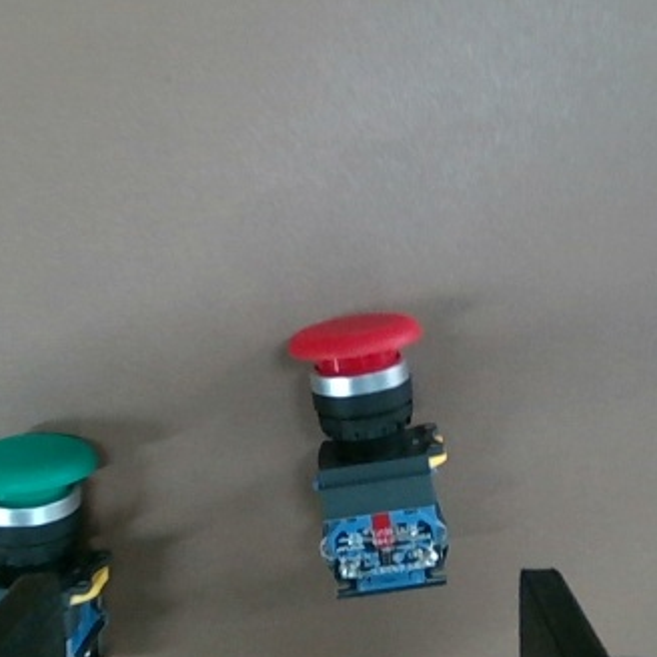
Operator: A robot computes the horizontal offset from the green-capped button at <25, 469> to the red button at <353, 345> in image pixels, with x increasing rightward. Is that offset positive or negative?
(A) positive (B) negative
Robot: (A)
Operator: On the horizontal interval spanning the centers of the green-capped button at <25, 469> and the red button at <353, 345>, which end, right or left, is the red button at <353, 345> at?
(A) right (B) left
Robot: (A)
